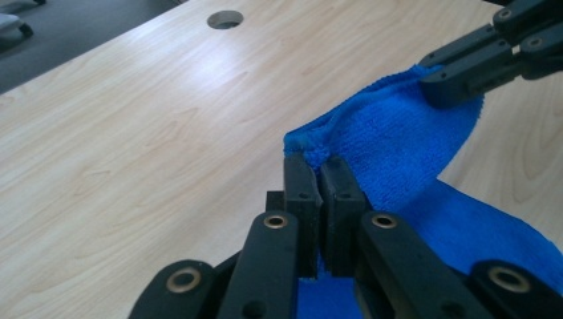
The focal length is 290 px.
- the point at 395,227 camera range: 6.6 cm.
- the blue cloth near 399,142 depth (from camera): 12.2 cm.
- less depth (the point at 464,48 vs the point at 229,241): The point at 464,48.
- the point at 68,33 distance from viewpoint: 145.0 cm.
- the point at 445,100 observed depth: 14.7 cm.
